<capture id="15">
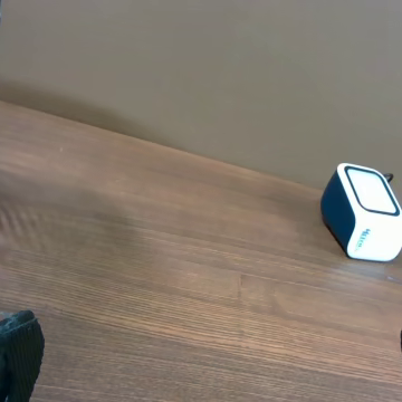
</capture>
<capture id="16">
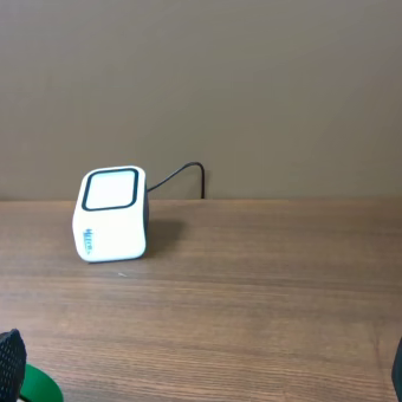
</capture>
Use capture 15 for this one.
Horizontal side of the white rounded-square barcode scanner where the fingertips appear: left
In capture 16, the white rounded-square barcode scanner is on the left.
